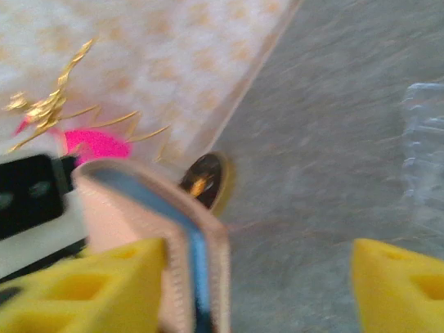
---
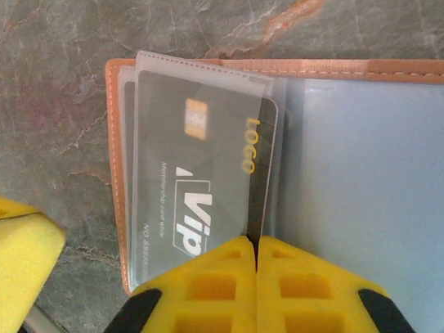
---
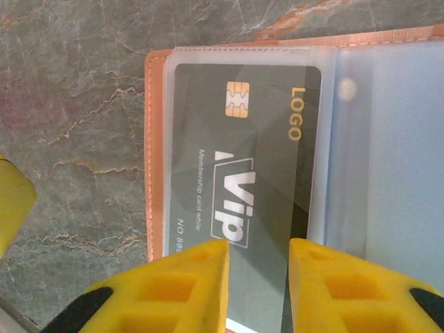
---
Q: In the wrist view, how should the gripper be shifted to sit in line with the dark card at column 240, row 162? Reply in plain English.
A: Aligning the claw with the dark card at column 240, row 162 in the tool frame takes 0.01m to the left and 0.02m up.
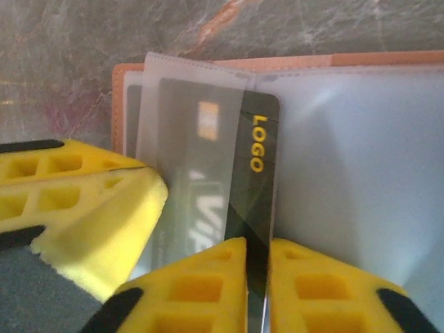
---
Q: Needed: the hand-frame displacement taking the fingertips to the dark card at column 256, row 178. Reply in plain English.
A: In the tool frame, the dark card at column 256, row 178 is offset from the fingertips by 0.00m to the left, 0.02m up and 0.01m forward.
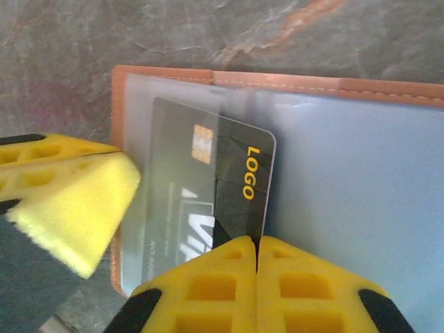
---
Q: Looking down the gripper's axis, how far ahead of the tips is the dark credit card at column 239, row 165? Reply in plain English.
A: Measured along the approach axis, the fingertips are short of the dark credit card at column 239, row 165 by 0.01m.
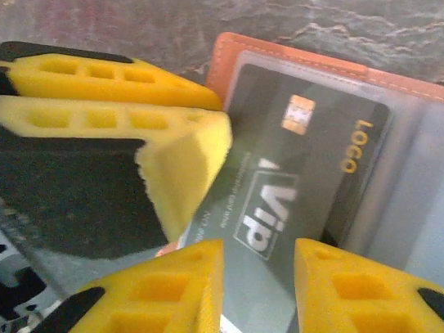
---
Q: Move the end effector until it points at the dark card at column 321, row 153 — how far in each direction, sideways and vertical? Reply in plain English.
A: Pointing the fingers straight at the dark card at column 321, row 153 calls for a shift of 0.02m to the right and 0.02m up.
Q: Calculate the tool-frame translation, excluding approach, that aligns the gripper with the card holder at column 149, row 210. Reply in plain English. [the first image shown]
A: The horizontal and vertical correction to target the card holder at column 149, row 210 is 0.04m to the left and 0.01m up.
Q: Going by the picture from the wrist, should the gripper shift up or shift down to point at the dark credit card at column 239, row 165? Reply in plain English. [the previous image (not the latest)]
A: In the wrist camera image, pointing straight at the dark credit card at column 239, row 165 requires the gripper to move up.
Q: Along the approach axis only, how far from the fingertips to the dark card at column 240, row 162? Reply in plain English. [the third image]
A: Along where the gripper points, the separation between its tips and the dark card at column 240, row 162 is 0.02m.
